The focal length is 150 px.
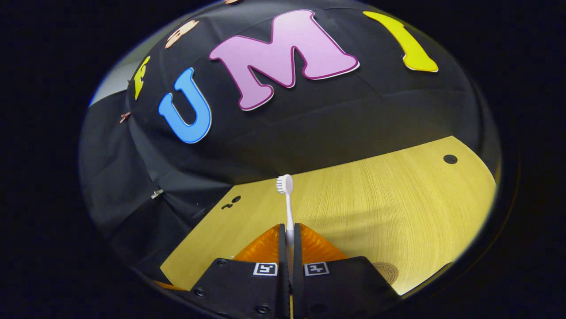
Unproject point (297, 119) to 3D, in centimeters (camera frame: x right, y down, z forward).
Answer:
(3.9, -14.4, 39.7)

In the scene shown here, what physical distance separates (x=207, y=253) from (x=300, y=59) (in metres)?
0.726

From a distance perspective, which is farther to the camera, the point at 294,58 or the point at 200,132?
the point at 200,132

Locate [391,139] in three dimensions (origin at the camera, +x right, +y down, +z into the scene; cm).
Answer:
(34.0, -8.6, 34.8)

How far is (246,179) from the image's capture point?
2.115 feet

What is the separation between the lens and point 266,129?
440 mm

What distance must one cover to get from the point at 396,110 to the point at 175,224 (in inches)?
54.34

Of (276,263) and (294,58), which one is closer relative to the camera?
(276,263)

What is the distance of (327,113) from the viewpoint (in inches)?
14.21

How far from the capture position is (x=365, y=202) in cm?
28.5

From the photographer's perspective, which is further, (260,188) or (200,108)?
(260,188)

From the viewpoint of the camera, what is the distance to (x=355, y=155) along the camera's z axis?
1.412 ft

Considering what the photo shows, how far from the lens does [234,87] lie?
0.357m

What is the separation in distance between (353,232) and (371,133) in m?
0.316

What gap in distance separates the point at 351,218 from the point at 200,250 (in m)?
0.523

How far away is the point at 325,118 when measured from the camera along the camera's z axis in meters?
0.374

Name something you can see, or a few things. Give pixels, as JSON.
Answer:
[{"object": "toothbrush", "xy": [286, 199]}]

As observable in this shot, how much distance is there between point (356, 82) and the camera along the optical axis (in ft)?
0.909
